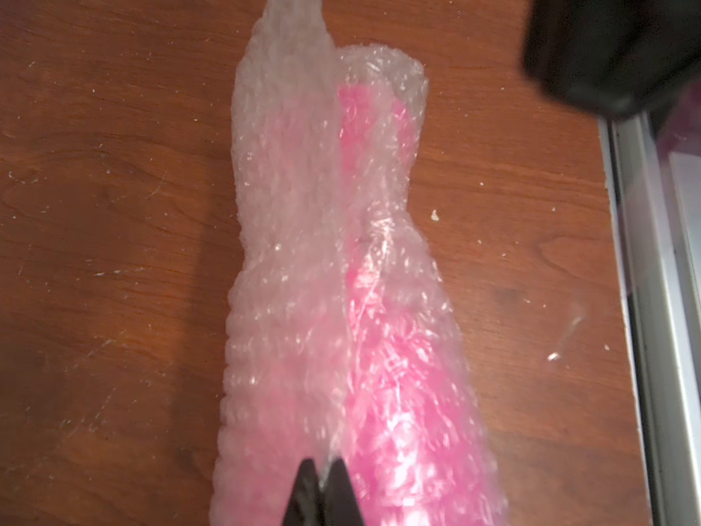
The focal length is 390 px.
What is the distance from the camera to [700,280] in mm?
228

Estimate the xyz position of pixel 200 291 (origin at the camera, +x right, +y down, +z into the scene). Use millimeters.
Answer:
(-72, 12, 183)

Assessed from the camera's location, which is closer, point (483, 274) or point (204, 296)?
point (204, 296)

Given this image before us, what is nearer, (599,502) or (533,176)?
(599,502)

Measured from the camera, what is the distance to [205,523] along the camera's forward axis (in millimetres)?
155

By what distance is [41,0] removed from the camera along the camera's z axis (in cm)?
22.6

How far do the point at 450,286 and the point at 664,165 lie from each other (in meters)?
0.165

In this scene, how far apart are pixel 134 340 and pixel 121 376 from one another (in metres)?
0.015

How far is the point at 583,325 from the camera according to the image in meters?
0.208

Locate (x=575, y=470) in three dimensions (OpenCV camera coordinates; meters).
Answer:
(0.099, 0.086, 0.185)

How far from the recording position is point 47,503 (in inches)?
5.87

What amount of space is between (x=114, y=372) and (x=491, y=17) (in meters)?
0.304

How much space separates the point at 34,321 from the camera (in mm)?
168

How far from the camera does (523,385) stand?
0.194 metres

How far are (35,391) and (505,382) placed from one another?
0.682 ft

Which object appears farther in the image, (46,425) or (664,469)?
(664,469)

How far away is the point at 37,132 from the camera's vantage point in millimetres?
198
